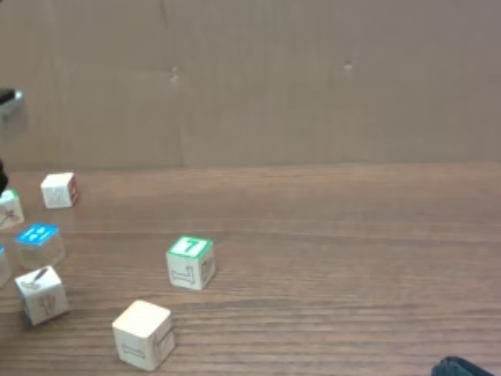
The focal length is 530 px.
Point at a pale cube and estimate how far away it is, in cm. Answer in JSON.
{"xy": [142, 327], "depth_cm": 34.5}
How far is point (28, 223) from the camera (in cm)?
56.9
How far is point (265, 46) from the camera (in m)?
0.569
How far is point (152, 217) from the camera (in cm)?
54.6
